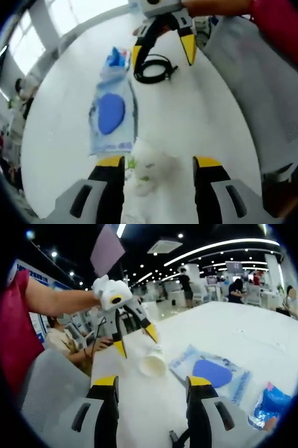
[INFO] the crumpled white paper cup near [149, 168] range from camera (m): 0.13
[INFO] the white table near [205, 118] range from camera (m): 0.21
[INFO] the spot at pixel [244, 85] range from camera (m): 0.19
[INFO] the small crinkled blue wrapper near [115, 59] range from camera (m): 0.33
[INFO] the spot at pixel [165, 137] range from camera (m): 0.21
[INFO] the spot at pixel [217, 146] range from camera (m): 0.17
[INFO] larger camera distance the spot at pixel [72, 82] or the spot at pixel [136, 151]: spot at pixel [72, 82]
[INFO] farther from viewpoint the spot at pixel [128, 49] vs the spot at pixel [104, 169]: spot at pixel [128, 49]
